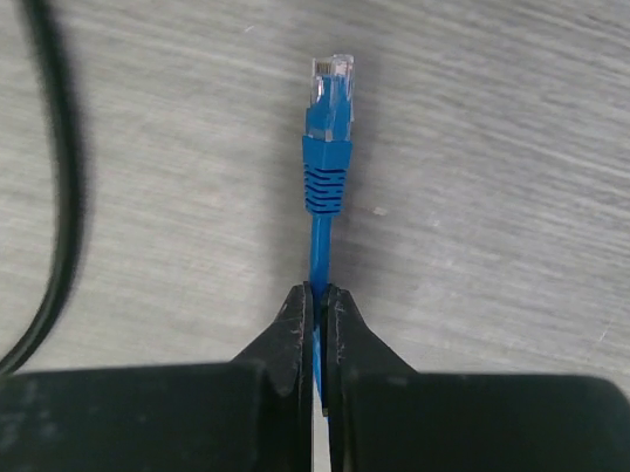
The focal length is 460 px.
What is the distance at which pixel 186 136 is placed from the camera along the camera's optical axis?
14.1 cm

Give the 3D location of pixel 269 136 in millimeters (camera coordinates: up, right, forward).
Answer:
(30, -13, 140)

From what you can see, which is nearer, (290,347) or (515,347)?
(290,347)

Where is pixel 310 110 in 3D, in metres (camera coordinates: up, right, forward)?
(0.033, -0.001, 0.123)

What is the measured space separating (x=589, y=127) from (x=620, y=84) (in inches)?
0.54

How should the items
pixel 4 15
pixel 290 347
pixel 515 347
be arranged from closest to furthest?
pixel 290 347 < pixel 4 15 < pixel 515 347

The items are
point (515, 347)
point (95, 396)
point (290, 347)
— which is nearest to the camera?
point (95, 396)

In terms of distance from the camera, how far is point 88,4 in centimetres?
13.0

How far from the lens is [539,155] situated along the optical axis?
13.7 cm

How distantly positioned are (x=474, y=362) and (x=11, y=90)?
0.571ft

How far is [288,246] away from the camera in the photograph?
0.496ft

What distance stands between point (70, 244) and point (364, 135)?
102 mm

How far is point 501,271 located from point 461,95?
5.9cm

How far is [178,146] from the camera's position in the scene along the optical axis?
0.142 meters

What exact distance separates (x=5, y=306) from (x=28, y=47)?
89 mm

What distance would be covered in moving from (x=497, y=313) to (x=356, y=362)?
0.089 metres

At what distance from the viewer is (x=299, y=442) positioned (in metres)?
0.088

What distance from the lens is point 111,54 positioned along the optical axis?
134 millimetres

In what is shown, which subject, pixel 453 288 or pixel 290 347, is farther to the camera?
pixel 453 288

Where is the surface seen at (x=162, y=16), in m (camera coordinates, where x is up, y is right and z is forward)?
(0.061, -0.043, 0.130)

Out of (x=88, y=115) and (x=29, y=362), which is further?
(x=29, y=362)

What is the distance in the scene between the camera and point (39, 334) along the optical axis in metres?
0.164

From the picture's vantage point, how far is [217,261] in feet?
0.506
